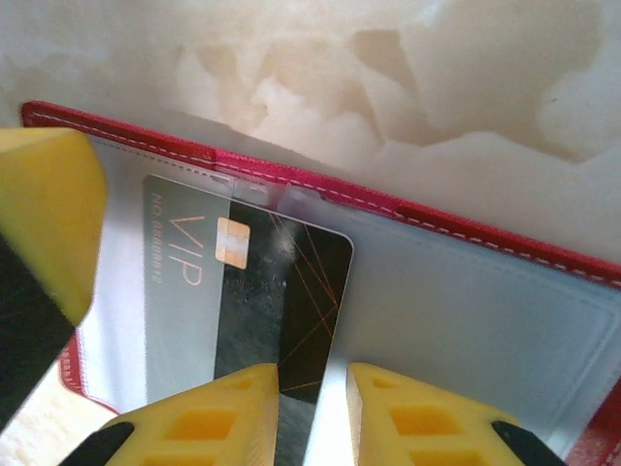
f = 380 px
Operator: Give me the direct distance from pixel (187, 418) to the red card holder located at (466, 311).
Robot: 6 centimetres.
Operator: Give me the direct distance from pixel (249, 440) to pixel (320, 186).
Robot: 5 centimetres.
Operator: Give me the direct distance from pixel (66, 449) to pixel (300, 187).
Robot: 19 centimetres.
Operator: Give me the direct distance from pixel (343, 134) to pixel (587, 349).
Robot: 7 centimetres.
Operator: How much distance separates the camera from the red card holder located at (466, 311)?
Robot: 8 centimetres.
Operator: Does the camera see pixel (187, 418) from a shorter distance than pixel (66, 449)?
Robot: Yep.
